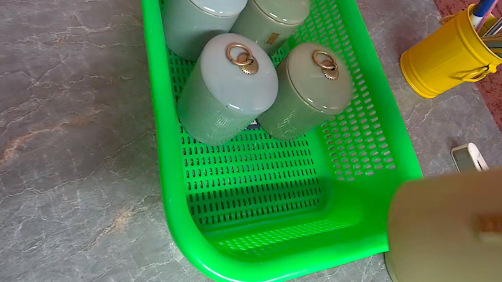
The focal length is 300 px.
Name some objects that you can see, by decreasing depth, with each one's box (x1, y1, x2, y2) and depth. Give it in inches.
gray canister: [258, 42, 354, 141], 11.7 in
gray canister: [178, 34, 278, 145], 10.2 in

